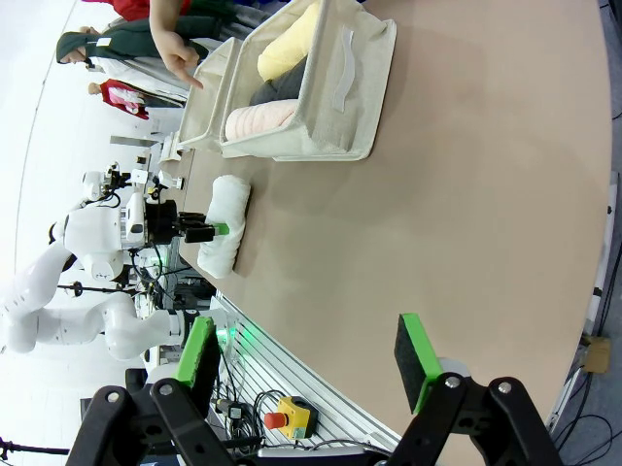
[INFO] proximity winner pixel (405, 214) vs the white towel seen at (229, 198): Pixel (405, 214)
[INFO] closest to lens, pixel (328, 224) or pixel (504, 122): Pixel (504, 122)
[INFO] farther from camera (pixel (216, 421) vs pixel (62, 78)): Pixel (62, 78)
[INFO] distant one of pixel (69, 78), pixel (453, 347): Pixel (69, 78)
